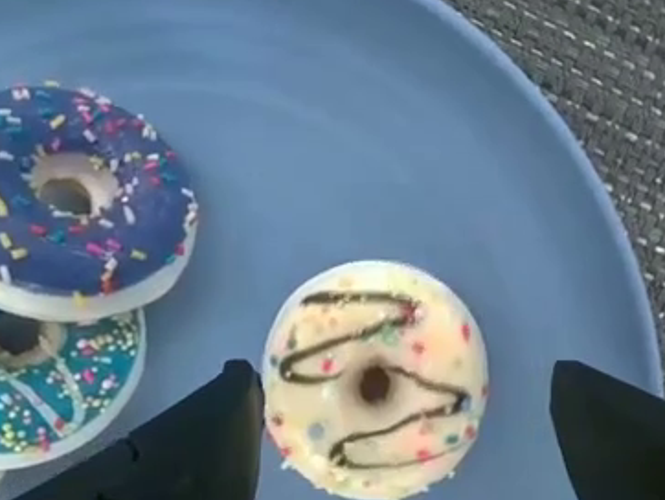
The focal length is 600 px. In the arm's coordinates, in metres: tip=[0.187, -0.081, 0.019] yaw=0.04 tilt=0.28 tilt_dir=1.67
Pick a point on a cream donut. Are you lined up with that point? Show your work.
Cream donut: at (373, 385)
Spot straight below the gripper: (410, 385)
Error right in the picture ≈ -0.007 m
Error up in the picture ≈ -0.001 m
Picture right, in the arm's axes = (cos(yaw), sin(yaw)) = (cos(0.04), sin(0.04)) = (0.999, 0.040)
Picture up, in the arm's axes = (-sin(yaw), cos(yaw)) = (-0.040, 0.999)
Move = error right × picture right + error up × picture up = -0.007 × (0.999, 0.040) + (-0.001) × (-0.040, 0.999) = (-0.007, -0.001) m
Goal = tip + move = (0.187, -0.081) + (-0.007, -0.001) = (0.180, -0.082) m
Distance to move = √((-0.007)² + (-0.001)²) = 0.007 m
Lined up (within 0.02 m)? 0.007 < 0.02, so yes
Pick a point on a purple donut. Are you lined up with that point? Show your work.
Purple donut: at (50, 199)
Spot straight below the gripper: (410, 385)
Error right in the picture ≈ -0.072 m
Error up in the picture ≈ 0.034 m
Picture right, in the arm's axes = (cos(yaw), sin(yaw)) = (cos(0.04), sin(0.04)) = (0.999, 0.040)
Picture up, in the arm's axes = (-sin(yaw), cos(yaw)) = (-0.040, 0.999)
Move = error right × picture right + error up × picture up = -0.072 × (0.999, 0.040) + 0.034 × (-0.040, 0.999) = (-0.073, 0.031) m
Goal = tip + move = (0.187, -0.081) + (-0.073, 0.031) = (0.114, -0.050) m
Distance to move = √((-0.073)² + 0.031²) = 0.079 m
Lined up (within 0.02 m)? 0.079 ≥ 0.02, so no
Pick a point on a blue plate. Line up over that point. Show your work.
Blue plate: at (316, 114)
Spot straight below the gripper: (410, 385)
Error right in the picture ≈ -0.019 m
Error up in the picture ≈ 0.053 m
Picture right, in the arm's axes = (cos(yaw), sin(yaw)) = (cos(0.04), sin(0.04)) = (0.999, 0.040)
Picture up, in the arm's axes = (-sin(yaw), cos(yaw)) = (-0.040, 0.999)
Move = error right × picture right + error up × picture up = -0.019 × (0.999, 0.040) + 0.053 × (-0.040, 0.999) = (-0.021, 0.052) m
Goal = tip + move = (0.187, -0.081) + (-0.021, 0.052) = (0.166, -0.029) m
Distance to move = √((-0.021)² + 0.052²) = 0.056 m
Lined up before moving (within 0.02 m)? 0.056 ≥ 0.02, so no
